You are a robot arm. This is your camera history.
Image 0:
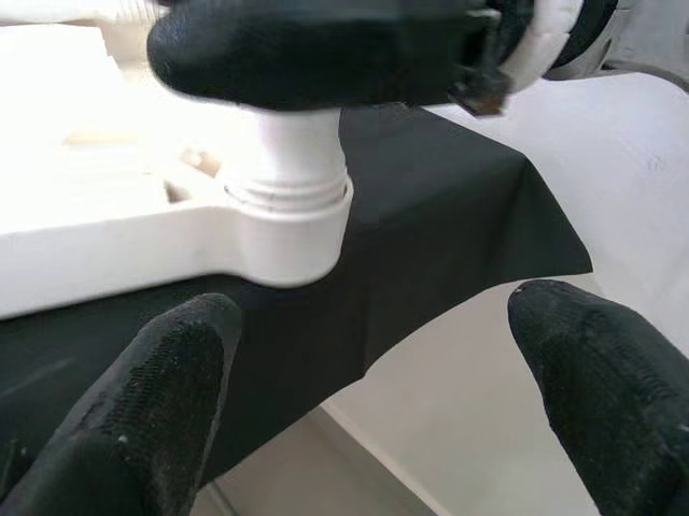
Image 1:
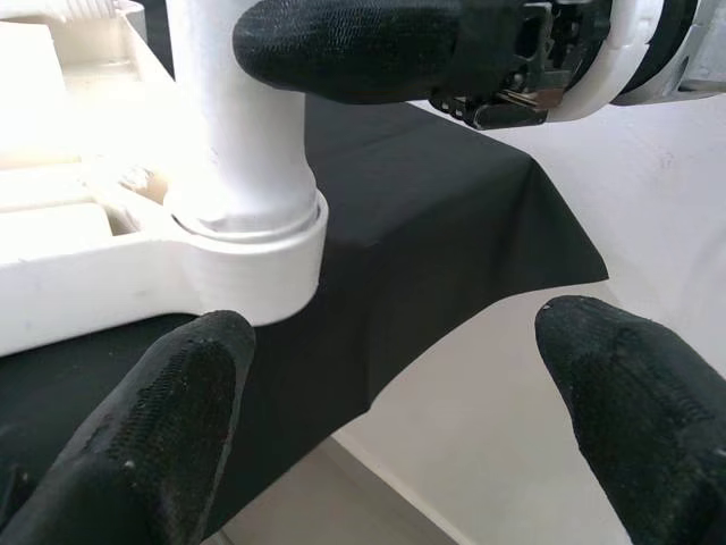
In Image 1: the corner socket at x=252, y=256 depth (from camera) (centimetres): 17.8
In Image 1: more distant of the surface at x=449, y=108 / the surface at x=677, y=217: surface at x=677, y=217
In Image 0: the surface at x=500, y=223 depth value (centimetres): 38.8
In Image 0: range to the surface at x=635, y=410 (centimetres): 6.2
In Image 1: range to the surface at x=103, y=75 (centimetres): 34.9
